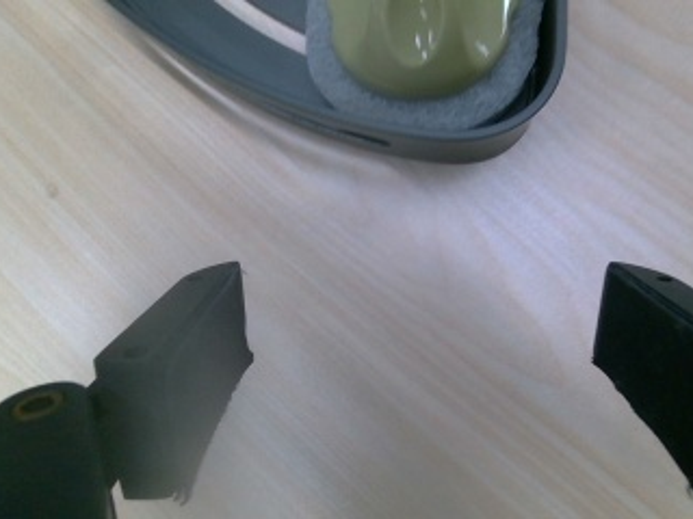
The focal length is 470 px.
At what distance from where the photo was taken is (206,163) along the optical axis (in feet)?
0.642

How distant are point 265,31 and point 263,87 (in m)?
0.031

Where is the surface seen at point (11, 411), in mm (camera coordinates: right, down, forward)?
(-44, 20, 64)

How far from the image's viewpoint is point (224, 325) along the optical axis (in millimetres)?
89

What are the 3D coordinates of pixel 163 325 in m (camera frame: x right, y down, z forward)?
(-0.028, 0.010, 0.075)

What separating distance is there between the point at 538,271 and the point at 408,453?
87 mm

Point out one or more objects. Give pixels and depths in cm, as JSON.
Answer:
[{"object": "dish", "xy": [419, 42], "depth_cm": 14.1}]

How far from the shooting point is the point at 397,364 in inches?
7.20

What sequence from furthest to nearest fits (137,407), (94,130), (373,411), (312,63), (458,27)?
(94,130), (373,411), (312,63), (458,27), (137,407)

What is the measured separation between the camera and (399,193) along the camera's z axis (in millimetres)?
182

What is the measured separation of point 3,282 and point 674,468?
28.3cm

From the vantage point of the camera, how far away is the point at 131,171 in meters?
0.202

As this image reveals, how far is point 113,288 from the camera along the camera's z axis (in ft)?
0.666

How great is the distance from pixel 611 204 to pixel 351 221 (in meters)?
0.098

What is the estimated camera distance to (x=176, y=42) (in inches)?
7.55

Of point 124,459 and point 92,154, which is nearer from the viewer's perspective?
point 124,459

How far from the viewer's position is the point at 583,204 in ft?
0.560

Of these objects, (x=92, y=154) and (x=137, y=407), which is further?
(x=92, y=154)
